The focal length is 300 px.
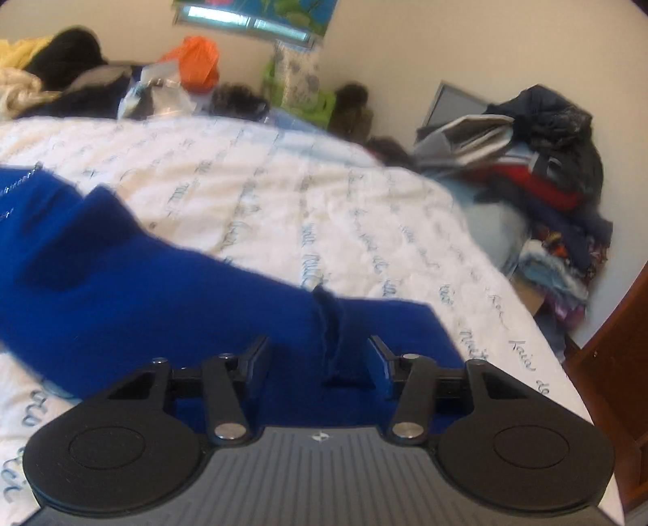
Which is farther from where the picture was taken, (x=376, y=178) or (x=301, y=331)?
(x=376, y=178)

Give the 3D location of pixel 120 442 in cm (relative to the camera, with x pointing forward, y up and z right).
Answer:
(4.4, -3.5, -4.1)

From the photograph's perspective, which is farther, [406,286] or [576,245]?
[576,245]

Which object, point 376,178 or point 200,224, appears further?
point 376,178

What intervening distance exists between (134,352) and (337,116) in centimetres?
247.9

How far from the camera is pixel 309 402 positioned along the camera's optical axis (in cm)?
13.6

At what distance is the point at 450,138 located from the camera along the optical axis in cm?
111.6

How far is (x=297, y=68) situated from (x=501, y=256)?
6.203 ft

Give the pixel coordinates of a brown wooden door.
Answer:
(620, 356)

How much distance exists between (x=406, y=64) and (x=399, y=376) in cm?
265.2

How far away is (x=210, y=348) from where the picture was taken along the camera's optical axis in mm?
142

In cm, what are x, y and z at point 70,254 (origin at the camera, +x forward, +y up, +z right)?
(13.9, 1.1, -15.5)

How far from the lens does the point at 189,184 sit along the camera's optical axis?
277mm

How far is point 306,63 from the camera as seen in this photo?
6.286 feet

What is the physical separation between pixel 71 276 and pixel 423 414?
191 mm

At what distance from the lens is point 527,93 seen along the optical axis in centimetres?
107.6

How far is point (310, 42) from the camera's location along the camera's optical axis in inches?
75.97

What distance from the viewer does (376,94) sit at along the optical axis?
2.293 meters
